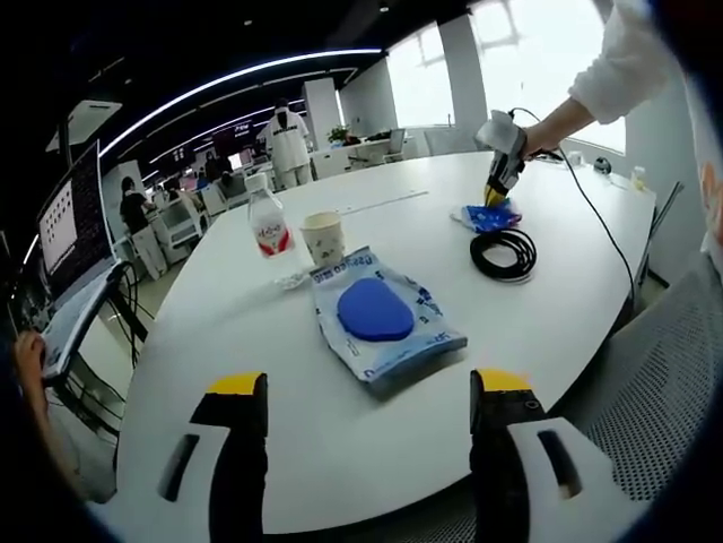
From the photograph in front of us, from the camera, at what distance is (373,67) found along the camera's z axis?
152.26 inches

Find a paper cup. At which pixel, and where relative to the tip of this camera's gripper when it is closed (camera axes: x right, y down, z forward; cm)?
(322, 235), offset (-6.2, -9.6, 20.3)

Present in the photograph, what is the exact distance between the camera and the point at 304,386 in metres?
0.208

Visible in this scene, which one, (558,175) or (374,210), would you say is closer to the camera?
(374,210)

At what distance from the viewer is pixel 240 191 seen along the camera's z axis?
2.344 metres

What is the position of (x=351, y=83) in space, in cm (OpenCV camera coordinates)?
(-43.9, -489.4, 488.3)

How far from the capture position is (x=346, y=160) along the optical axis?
329.1 cm

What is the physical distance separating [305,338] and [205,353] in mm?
156

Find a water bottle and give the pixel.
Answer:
(268, 227)

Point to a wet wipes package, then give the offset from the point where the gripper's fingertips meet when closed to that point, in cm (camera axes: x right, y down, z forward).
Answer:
(382, 319), offset (1.8, 0.5, 13.0)

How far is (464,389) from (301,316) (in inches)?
8.43

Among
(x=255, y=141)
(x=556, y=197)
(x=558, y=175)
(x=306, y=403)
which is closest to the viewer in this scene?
(x=306, y=403)

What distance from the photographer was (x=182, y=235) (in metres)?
2.171

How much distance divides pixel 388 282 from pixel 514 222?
296 millimetres

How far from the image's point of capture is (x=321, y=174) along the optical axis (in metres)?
3.154

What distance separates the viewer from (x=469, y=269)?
31.6 centimetres

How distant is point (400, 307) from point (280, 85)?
20.720 ft

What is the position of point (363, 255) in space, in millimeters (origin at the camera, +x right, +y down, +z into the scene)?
(-8, -20, 355)

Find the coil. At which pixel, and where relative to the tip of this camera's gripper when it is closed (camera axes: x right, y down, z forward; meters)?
[503,252], offset (0.215, -0.075, 0.209)

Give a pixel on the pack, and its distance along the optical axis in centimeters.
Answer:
[494,216], 40.8 centimeters

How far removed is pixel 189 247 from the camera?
258.1 centimetres

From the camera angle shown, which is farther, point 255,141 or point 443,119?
point 443,119
